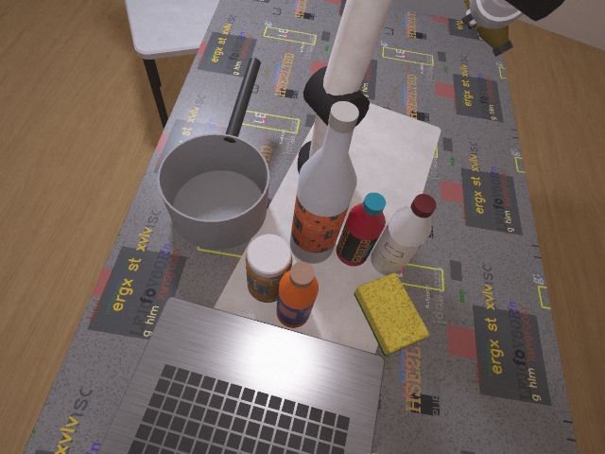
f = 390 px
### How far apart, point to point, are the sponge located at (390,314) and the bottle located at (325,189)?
23.2 cm

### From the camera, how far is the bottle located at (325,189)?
48.3 cm

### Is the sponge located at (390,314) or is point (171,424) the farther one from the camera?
The sponge located at (390,314)

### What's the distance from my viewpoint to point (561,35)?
231.8 cm

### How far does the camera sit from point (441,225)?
71.7 cm

